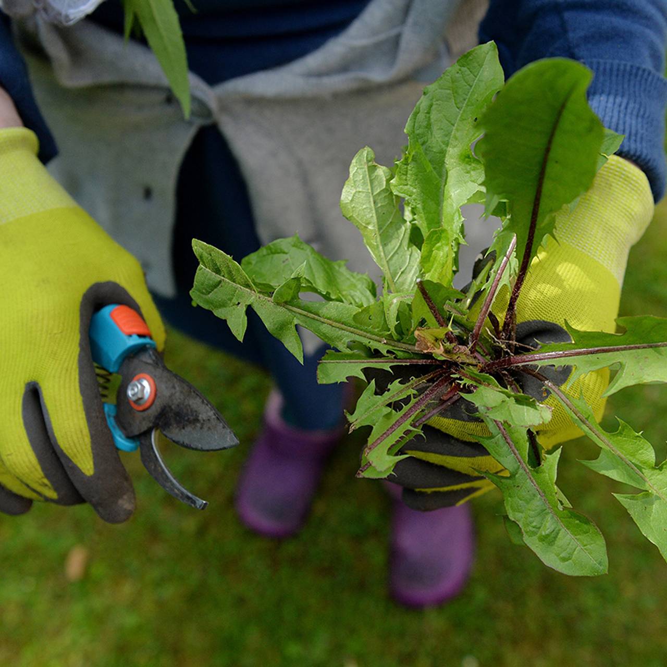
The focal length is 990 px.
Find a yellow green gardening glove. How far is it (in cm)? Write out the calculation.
Location: (543, 305)
Endpoints: (431, 508), (642, 172)
Apparent size = √((642 - 431)² + (508 - 172)²) = 397 px
Actual size ≈ 20.7 cm
Distance = focal length · actual size / apparent size = 990 · 20.7 / 397 = 51.6 cm
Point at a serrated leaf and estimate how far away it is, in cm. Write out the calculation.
Location: (447, 156)
Endpoints: (423, 276), (467, 52)
Apparent size = √((467 - 423)² + (276 - 52)²) = 228 px
Actual size ≈ 11.4 cm
Distance = focal length · actual size / apparent size = 990 · 11.4 / 228 = 49.5 cm
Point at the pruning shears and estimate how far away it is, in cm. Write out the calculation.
Location: (150, 398)
Endpoints: (97, 312), (205, 506)
Apparent size = √((205 - 97)² + (506 - 312)²) = 222 px
Actual size ≈ 11.8 cm
Distance = focal length · actual size / apparent size = 990 · 11.8 / 222 = 52.6 cm
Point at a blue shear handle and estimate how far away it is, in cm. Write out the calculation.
Location: (112, 361)
Endpoints: (108, 306), (123, 450)
Apparent size = √((123 - 108)² + (450 - 306)²) = 145 px
Actual size ≈ 7.9 cm
Distance = focal length · actual size / apparent size = 990 · 7.9 / 145 = 53.9 cm
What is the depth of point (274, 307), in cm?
48.5
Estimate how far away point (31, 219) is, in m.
0.549
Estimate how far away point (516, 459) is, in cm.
47.7
